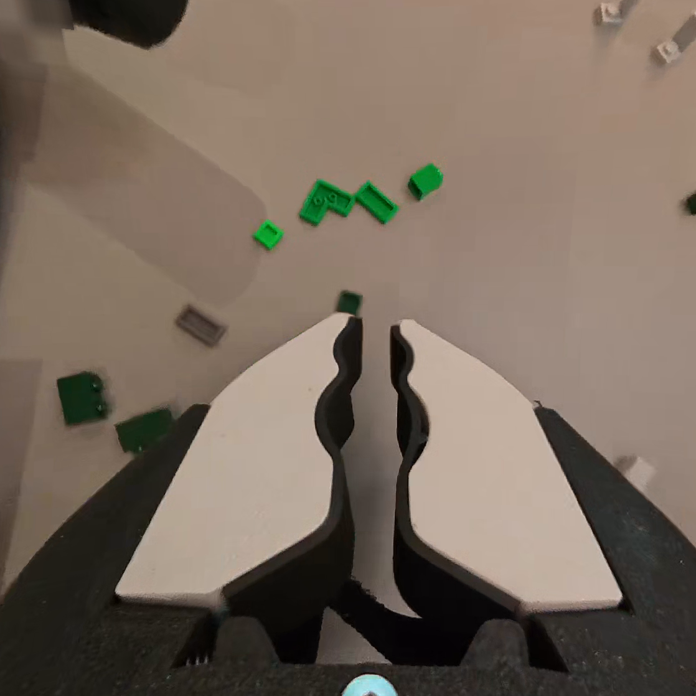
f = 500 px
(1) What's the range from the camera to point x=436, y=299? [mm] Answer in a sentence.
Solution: From the lens, point x=436, y=299 is about 186mm away.
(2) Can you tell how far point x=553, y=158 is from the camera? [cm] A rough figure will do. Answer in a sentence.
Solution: In this image, the depth of point x=553, y=158 is roughly 20cm.
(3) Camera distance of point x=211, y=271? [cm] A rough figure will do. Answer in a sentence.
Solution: In this image, the depth of point x=211, y=271 is roughly 18cm.
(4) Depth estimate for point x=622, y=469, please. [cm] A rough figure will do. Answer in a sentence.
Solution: Looking through the camera, point x=622, y=469 is about 18cm away.
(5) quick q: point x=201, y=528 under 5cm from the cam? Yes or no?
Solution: no
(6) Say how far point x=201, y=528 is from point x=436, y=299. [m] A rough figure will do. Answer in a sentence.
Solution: Going straight from point x=201, y=528 to point x=436, y=299 covers 0.13m.
